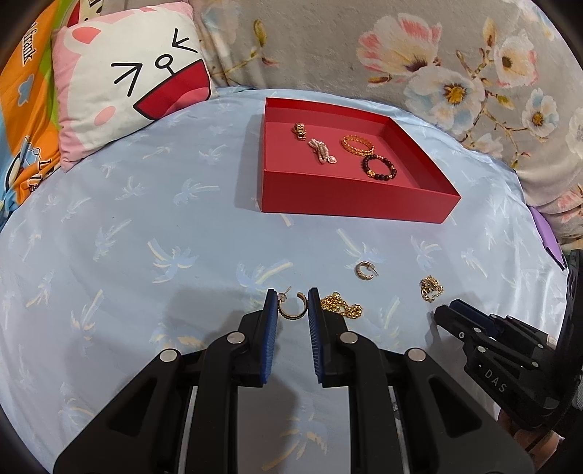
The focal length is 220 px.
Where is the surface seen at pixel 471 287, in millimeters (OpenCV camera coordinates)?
(207, 58, 193)

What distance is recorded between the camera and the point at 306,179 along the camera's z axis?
0.624 feet

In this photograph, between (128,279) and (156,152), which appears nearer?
(128,279)

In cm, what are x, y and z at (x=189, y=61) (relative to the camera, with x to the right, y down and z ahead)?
(-20.4, -34.9, 31.0)

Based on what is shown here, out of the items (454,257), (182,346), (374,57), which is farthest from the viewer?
(374,57)

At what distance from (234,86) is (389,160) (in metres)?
0.406

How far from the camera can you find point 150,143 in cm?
28.5

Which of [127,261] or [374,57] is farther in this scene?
[374,57]

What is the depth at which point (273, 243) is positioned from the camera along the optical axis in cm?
19.5

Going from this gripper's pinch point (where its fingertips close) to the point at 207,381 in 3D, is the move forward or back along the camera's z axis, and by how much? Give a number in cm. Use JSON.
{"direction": "back", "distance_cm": 7.7}

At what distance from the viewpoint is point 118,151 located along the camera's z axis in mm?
265

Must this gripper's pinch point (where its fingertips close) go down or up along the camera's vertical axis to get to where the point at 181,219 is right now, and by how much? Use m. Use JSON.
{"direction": "up", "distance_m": 0.052}

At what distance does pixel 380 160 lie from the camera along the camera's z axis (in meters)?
0.329

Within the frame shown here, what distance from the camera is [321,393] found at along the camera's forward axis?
120mm

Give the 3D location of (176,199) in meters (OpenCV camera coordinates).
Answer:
(-0.122, -0.039, 0.212)

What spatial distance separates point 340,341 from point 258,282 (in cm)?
10.4

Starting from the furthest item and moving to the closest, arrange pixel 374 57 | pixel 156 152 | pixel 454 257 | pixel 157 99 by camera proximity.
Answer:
pixel 374 57, pixel 157 99, pixel 156 152, pixel 454 257

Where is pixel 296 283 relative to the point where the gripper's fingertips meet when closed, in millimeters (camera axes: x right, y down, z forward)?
(4, 1, 42)

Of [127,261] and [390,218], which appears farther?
[390,218]

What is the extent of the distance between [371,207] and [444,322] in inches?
5.34

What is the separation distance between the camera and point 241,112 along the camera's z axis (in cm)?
36.3

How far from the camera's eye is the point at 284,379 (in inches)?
4.87

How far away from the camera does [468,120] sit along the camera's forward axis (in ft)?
1.299

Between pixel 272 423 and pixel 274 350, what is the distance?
51 mm

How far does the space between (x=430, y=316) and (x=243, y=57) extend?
1.949ft

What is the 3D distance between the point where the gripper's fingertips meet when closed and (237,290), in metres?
0.051

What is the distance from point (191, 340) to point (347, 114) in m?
0.412
